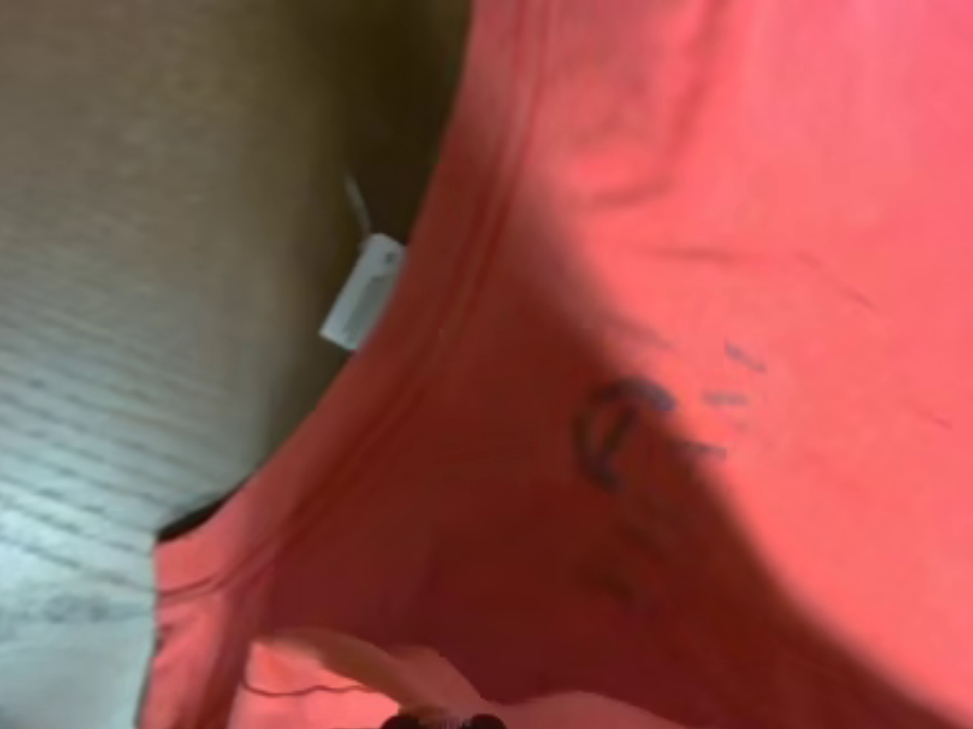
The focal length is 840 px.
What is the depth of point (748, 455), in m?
0.28
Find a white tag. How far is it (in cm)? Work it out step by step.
Position in the image: (355, 311)
Endpoints: (339, 344), (392, 239)
Apparent size = sqrt((392 - 339)^2 + (344 - 239)^2) = 118 px
Actual size: about 3.3 cm
Distance from the camera = focal length * actual size / apparent size = 840 * 3.3 / 118 = 23.5 cm
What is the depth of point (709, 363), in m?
0.27
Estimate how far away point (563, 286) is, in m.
0.25
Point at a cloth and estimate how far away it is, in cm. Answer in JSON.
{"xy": [756, 491], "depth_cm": 28.6}
